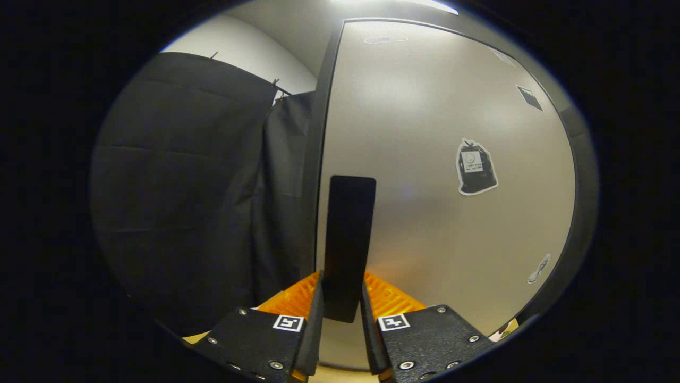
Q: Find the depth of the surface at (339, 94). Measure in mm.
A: It's about 175 mm away.
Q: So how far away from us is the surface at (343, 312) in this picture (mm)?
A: 122 mm or so.
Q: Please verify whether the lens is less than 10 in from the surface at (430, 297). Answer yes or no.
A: Yes.
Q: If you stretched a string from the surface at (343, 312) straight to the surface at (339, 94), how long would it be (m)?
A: I'd say 0.263 m.
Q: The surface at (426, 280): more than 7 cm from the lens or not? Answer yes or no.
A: Yes.
